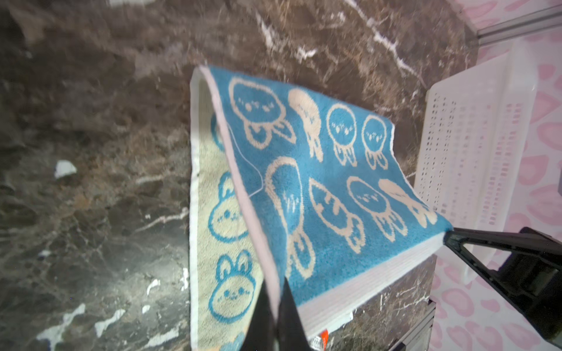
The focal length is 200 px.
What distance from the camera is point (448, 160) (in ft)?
1.11

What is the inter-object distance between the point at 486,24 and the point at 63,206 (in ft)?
2.70

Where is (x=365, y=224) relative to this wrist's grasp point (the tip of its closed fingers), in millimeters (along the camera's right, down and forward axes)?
(77, -13, 68)

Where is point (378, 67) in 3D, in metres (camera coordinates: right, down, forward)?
(0.150, -0.144, 0.279)

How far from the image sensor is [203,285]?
0.609ft

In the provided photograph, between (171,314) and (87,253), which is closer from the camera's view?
(87,253)

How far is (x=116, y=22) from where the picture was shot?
0.13 m

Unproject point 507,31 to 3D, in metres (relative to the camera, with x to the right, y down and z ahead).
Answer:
(0.562, -0.323, 0.474)

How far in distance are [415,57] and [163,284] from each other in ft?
1.49

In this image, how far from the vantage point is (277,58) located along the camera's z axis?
0.19 m

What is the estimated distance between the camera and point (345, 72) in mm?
244

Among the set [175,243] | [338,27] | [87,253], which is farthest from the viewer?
[338,27]

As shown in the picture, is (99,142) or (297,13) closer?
(99,142)

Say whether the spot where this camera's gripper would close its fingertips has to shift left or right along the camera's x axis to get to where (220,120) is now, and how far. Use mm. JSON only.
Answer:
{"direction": "left", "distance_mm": 30}

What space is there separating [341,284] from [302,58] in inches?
7.82

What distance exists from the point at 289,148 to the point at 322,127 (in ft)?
0.22

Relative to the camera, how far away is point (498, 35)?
19.15 inches

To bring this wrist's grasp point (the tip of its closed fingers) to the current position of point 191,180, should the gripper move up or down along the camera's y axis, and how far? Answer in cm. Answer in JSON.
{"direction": "up", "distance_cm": 4.7}

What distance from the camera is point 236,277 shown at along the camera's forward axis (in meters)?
0.20

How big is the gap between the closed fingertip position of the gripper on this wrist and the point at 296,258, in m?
0.03

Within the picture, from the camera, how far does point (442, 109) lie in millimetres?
343

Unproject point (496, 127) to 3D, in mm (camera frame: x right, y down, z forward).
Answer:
(321, -65, 283)

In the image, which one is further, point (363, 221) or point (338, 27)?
point (338, 27)

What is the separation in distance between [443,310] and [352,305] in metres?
0.77

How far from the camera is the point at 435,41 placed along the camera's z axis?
35.6 centimetres

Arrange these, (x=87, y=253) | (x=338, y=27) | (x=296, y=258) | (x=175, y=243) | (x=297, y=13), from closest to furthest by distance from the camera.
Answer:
(x=296, y=258) < (x=87, y=253) < (x=175, y=243) < (x=297, y=13) < (x=338, y=27)

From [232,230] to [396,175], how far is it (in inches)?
8.32
